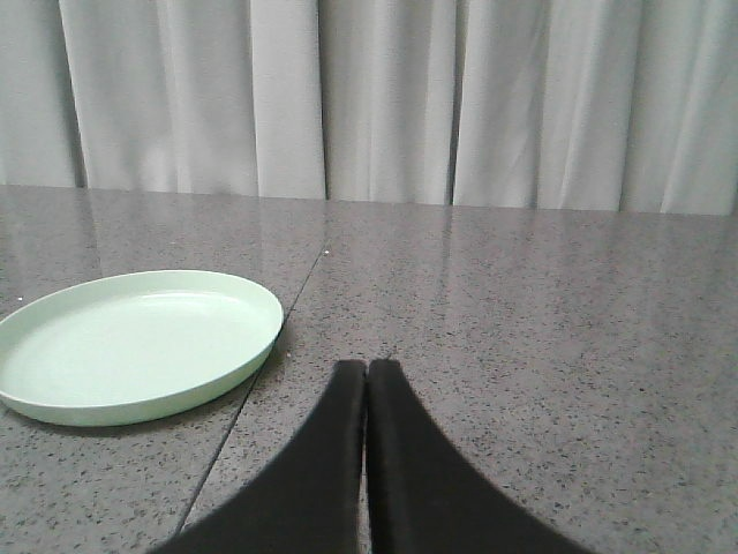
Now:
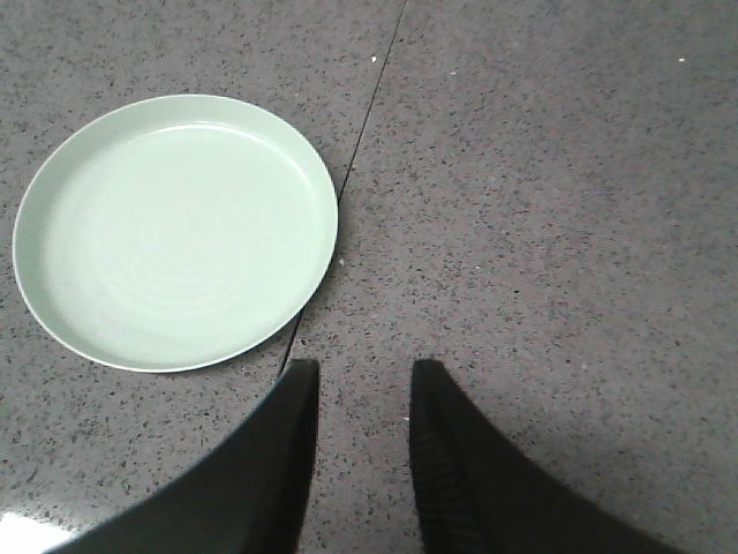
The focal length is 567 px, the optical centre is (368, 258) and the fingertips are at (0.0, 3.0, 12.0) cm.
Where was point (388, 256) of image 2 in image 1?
[330, 348]
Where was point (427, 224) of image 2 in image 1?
[361, 330]
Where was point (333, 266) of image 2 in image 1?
[282, 356]
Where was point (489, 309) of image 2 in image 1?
[427, 368]
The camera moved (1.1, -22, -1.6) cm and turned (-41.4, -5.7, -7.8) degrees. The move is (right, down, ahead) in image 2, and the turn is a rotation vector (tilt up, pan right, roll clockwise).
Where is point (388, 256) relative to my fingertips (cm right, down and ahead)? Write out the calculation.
In image 1: (330, 348)
Lens distortion: small
Corrected for the turn = (330, 348) rotated by (41.4, 5.7, 7.8) degrees = (406, -103)
Parallax in y = -103 - 256 = -359 px
Pixels from centre = -103 - 258 = -361 px
Depth = (focal length * move down - pixels from centre * move ahead) / parallax = (567 * (-22) - (-361) * (-1.6)) / (-359) = (-12474 - 577.6) / (-359) = -13051.6 / (-359) = 36.4 cm
Right of the camera = (x - centre x) * depth / focal length = (388 - 368) * 36.4 / 567 = 1.3 cm
Down from the camera = (y - centre y) * depth / focal length = (256 - 258) * 36.4 / 567 = -0.1 cm
Offset = (right, down, depth) - fingertips = (1.3, -0.1, 36.4) - (0.0, 3.0, 12.0) = (1.3, -3.1, 24.4) cm
Is that point where the fingertips would close? no
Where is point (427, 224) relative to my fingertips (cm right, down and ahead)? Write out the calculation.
In image 1: (361, 330)
Lens distortion: small
Corrected for the turn = (361, 330) rotated by (41.4, 5.7, 7.8) degrees = (446, -124)
Parallax in y = -124 - 224 = -348 px
Pixels from centre = -124 - 258 = -382 px
Depth = (focal length * move down - pixels from centre * move ahead) / parallax = (567 * (-22) - (-382) * (-1.6)) / (-348) = (-12474 - 611.2) / (-348) = -13085.2 / (-348) = 37.6 cm
Right of the camera = (x - centre x) * depth / focal length = (427 - 368) * 37.6 / 567 = 3.9 cm
Down from the camera = (y - centre y) * depth / focal length = (224 - 258) * 37.6 / 567 = -2.3 cm
Offset = (right, down, depth) - fingertips = (3.9, -2.3, 37.6) - (0.0, 3.0, 12.0) = (3.9, -5.3, 25.6) cm
Is that point where the fingertips would close? no
